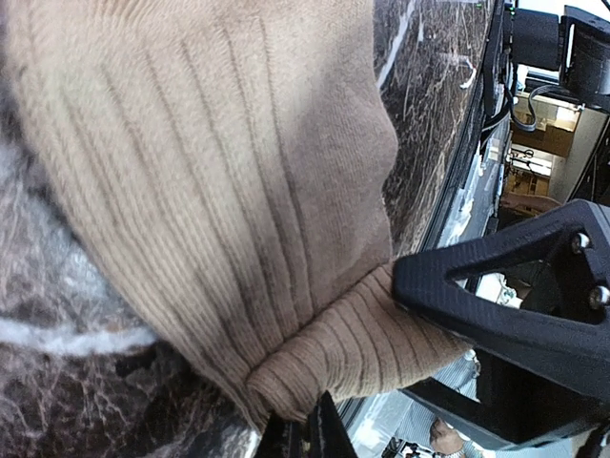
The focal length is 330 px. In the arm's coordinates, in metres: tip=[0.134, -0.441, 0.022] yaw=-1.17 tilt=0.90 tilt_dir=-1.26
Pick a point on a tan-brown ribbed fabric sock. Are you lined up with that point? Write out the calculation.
Tan-brown ribbed fabric sock: pixel (213, 137)
Where the gripper would land if lowered vertically: (286, 391)
Offset right in the picture ≈ -0.012 m
Offset up in the picture ≈ 0.081 m
Picture right, in the arm's axes = (cos(yaw), sin(yaw)) = (cos(-1.17), sin(-1.17)) = (0.390, -0.921)
Picture up, in the arm's axes = (-sin(yaw), cos(yaw)) = (0.921, 0.390)
Move = offset right × picture right + offset up × picture up = -0.012 × (0.390, -0.921) + 0.081 × (0.921, 0.390) = (0.070, 0.043) m
Goal = tip + move = (0.134, -0.441) + (0.070, 0.043) = (0.204, -0.398) m
Length of the move = √(0.070² + 0.043²) = 0.082 m
Lined up (within 0.02 m)? 0.082 ≥ 0.02, so no
